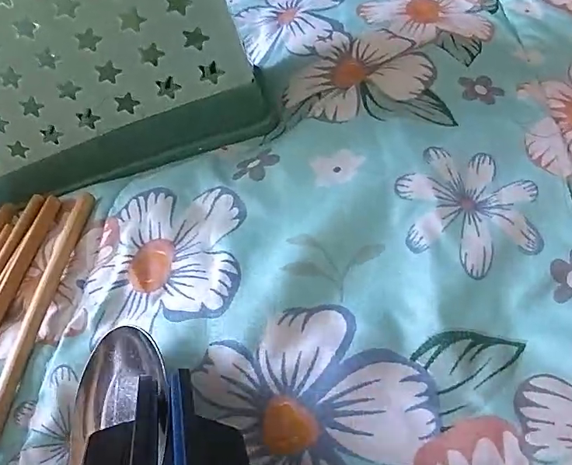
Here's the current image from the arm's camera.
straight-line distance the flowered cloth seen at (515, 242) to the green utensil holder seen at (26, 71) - 18.7 cm
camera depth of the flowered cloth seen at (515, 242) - 13.2 cm
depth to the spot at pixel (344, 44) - 21.8 cm
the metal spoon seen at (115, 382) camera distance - 12.2 cm
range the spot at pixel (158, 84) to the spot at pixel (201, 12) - 3.6 cm
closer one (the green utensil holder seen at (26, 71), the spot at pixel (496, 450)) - the spot at pixel (496, 450)
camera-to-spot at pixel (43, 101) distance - 17.7 cm
